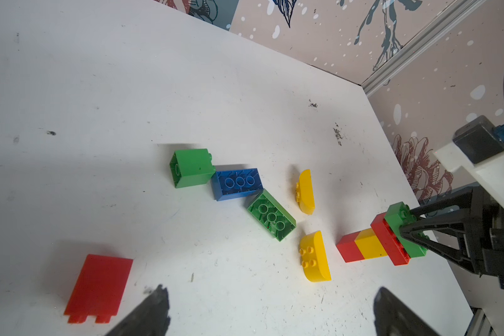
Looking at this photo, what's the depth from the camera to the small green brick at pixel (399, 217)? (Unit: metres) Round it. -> 0.28 m.
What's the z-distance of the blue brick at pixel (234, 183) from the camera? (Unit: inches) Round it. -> 11 in.
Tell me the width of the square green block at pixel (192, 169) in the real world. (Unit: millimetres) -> 48 mm.
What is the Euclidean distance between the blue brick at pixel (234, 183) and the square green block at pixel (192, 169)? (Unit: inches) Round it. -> 2 in.
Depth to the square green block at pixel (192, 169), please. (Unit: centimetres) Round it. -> 24 cm.
